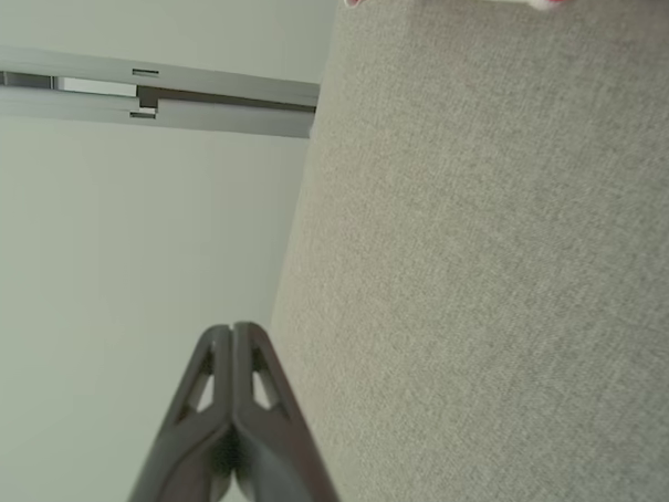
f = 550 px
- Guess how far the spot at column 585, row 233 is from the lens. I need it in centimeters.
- The camera is 18.9 cm from the spot at column 585, row 233.
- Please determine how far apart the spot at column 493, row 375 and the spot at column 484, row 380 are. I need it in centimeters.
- Around 0.5 cm.
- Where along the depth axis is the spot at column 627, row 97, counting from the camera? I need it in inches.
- Somewhere near 7.1 in.
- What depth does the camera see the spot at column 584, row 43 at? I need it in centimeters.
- Maybe 19.5 cm.
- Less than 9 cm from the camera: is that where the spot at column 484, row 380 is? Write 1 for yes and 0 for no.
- 0
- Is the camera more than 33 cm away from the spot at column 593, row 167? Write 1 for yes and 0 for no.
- 0
